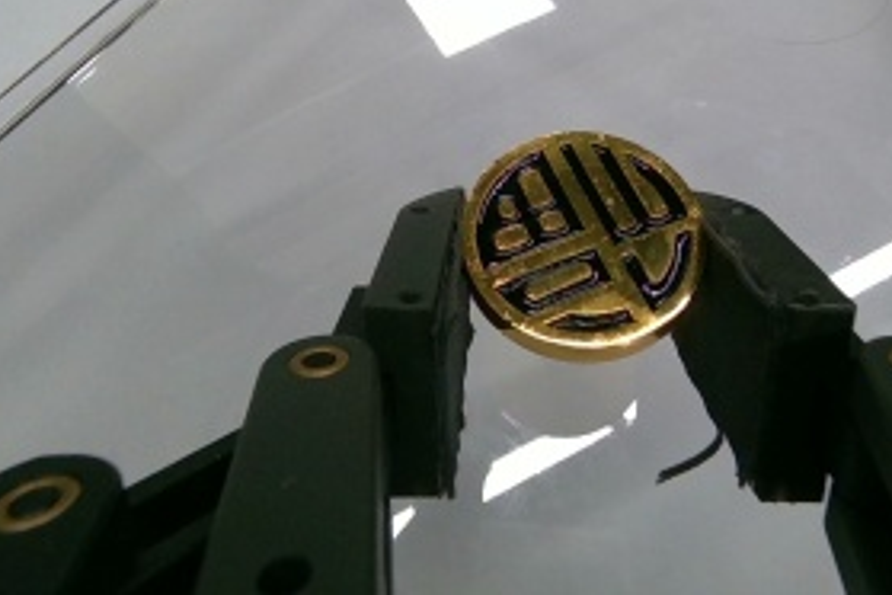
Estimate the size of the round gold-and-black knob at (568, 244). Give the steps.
Real span ≈ 3.2 cm
Opposite edges: (465, 244), (704, 244)
Span in pixels = 704 - 465 = 239 px
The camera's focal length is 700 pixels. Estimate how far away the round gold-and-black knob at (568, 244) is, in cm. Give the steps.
Distance from the camera = focal length × real span / span in pixels = 700 × 3.2 / 239 = 9.4 cm
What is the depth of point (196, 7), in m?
0.21
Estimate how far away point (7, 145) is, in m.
0.18
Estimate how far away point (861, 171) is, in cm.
19.7
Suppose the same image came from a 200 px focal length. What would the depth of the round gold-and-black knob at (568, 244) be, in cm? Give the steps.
Distance from the camera = focal length × real span / span in pixels = 200 × 3.2 / 239 = 2.7 cm
